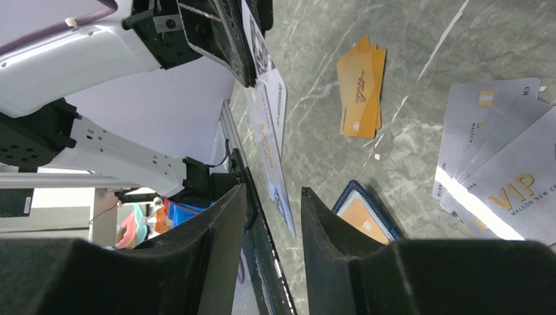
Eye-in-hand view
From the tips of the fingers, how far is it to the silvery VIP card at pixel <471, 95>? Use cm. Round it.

16

